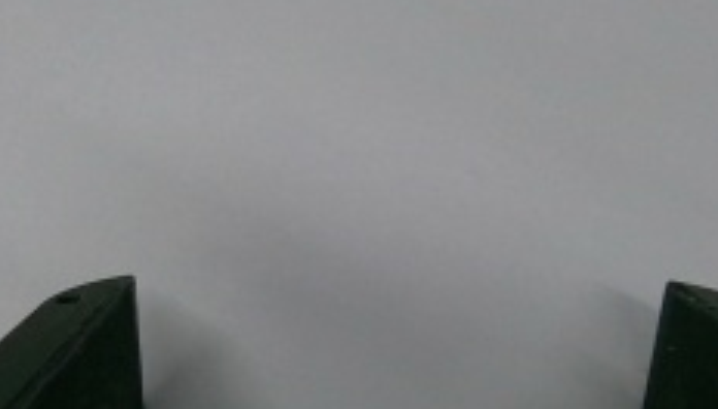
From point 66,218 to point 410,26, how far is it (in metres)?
0.080

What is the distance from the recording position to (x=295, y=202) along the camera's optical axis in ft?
0.394

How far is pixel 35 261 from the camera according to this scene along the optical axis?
111 mm

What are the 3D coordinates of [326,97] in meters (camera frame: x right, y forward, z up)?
(-0.007, 0.135, 0.021)

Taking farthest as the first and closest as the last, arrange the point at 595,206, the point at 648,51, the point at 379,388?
the point at 648,51, the point at 595,206, the point at 379,388

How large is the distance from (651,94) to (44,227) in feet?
0.387

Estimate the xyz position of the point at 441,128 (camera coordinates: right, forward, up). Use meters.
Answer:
(0.015, 0.131, 0.014)

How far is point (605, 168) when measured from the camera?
0.417 feet

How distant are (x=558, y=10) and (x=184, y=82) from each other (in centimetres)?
8.1

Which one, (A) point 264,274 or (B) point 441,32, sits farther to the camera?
(B) point 441,32

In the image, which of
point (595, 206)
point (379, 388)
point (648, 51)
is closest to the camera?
point (379, 388)

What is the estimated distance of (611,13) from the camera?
0.152m

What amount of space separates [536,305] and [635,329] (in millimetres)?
16

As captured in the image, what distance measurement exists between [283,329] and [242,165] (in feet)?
0.112

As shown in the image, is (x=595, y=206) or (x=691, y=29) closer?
(x=595, y=206)

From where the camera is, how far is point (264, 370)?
102 millimetres

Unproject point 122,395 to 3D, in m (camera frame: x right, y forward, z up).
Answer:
(-0.029, 0.079, -0.023)

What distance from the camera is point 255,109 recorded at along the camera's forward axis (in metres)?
0.132

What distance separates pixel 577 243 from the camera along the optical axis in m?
0.118

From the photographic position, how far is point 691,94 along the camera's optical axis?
0.139 m

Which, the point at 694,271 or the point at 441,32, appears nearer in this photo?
the point at 694,271

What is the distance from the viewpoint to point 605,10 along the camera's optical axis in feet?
0.499
